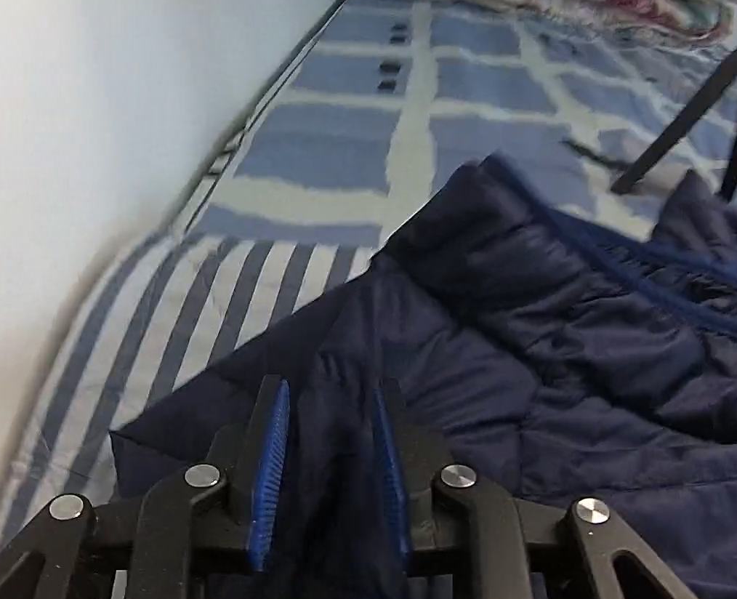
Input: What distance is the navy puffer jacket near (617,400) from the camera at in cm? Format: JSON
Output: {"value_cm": 15.2}
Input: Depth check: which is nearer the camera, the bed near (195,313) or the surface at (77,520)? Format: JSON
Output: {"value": "surface at (77,520)"}
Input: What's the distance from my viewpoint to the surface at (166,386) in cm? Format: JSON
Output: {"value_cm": 17.8}
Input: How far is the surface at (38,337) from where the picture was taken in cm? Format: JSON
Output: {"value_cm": 18.8}
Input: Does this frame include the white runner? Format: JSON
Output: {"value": false}
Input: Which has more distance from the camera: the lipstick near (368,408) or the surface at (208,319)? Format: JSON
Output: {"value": null}
